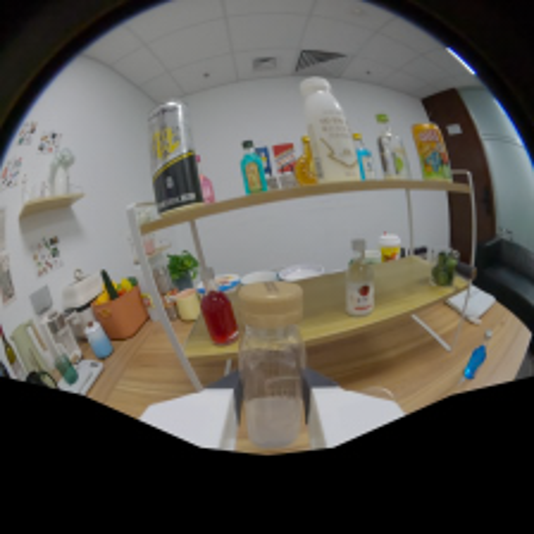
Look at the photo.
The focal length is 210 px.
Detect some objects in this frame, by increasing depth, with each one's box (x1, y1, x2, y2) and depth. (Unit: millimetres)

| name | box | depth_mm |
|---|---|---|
| black and silver can | [148, 100, 203, 212] | 171 |
| white bottle | [300, 76, 360, 184] | 184 |
| clear glass bottle | [377, 114, 412, 179] | 192 |
| clear glass bottle | [346, 238, 374, 317] | 235 |
| red liquid bottle | [200, 267, 238, 346] | 238 |
| clear glass bottle | [353, 134, 377, 181] | 282 |
| teal liquid bottle | [241, 141, 267, 195] | 290 |
| two-tier shelf rack | [126, 169, 477, 391] | 293 |
| clear glass bottle | [293, 136, 317, 186] | 301 |
| clear glass bottle | [195, 155, 215, 203] | 302 |
| orange basket | [91, 286, 148, 341] | 557 |
| green potted plant | [167, 250, 198, 291] | 1345 |

